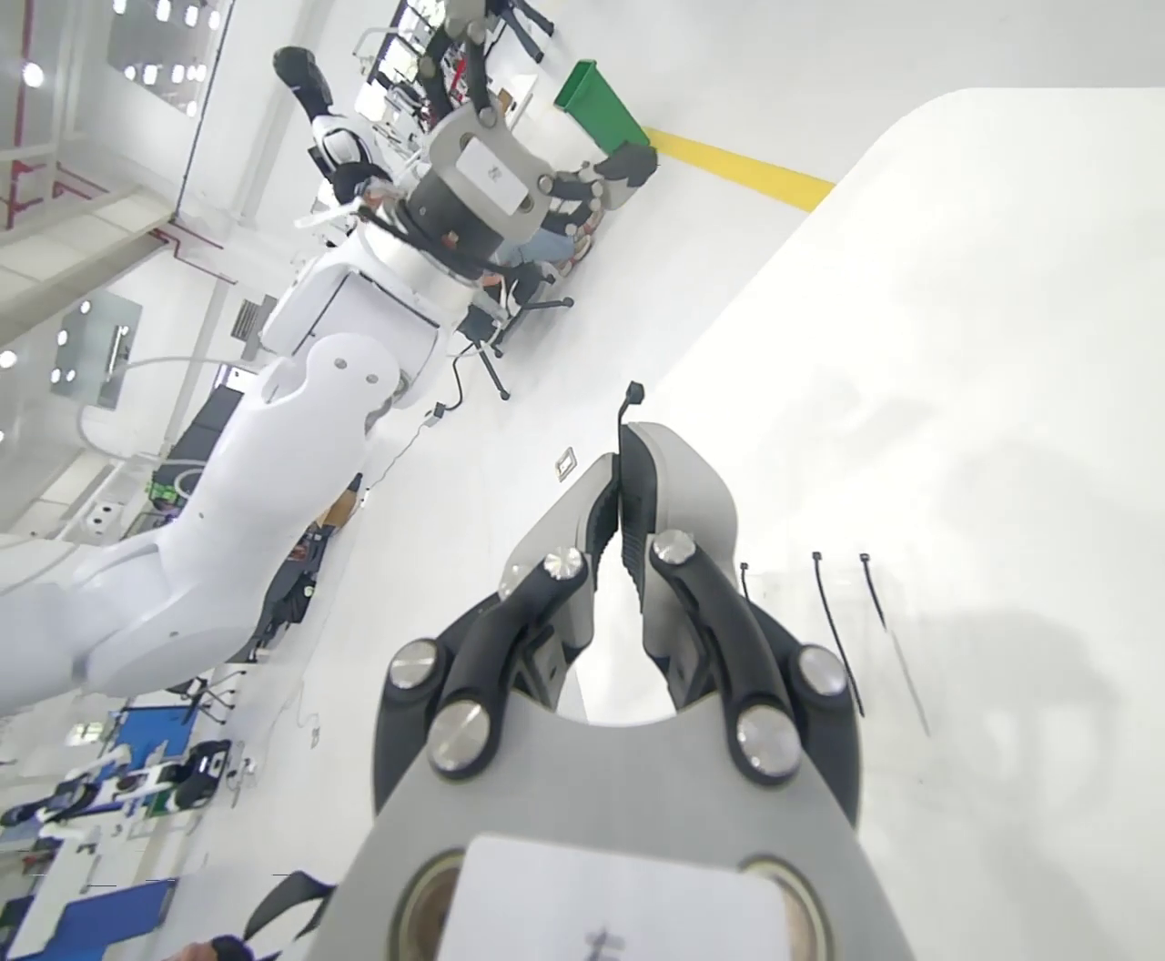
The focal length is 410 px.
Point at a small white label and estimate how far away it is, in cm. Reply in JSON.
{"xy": [528, 899], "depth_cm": 4.3}
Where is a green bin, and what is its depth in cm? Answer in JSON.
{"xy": [588, 98], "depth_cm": 200.0}
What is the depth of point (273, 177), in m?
5.535
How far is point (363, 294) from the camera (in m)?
0.264
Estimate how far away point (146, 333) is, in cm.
515.7
